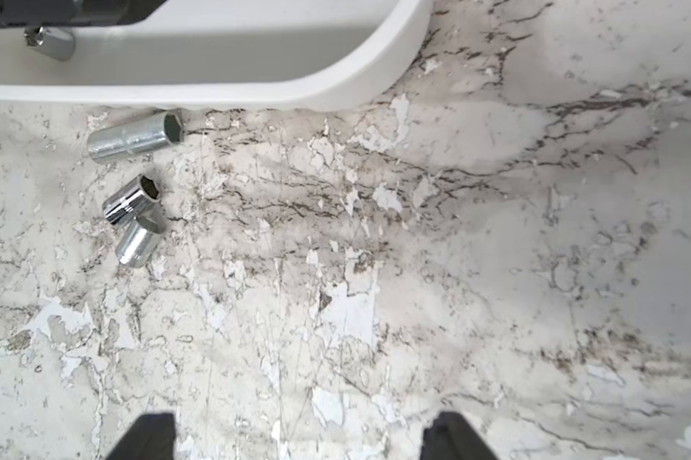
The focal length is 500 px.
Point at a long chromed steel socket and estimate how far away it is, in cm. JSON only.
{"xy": [156, 132], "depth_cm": 23.8}
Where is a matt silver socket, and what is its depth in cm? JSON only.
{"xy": [145, 230], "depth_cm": 23.6}
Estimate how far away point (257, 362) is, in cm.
21.8
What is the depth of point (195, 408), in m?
0.23
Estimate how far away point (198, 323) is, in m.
0.23
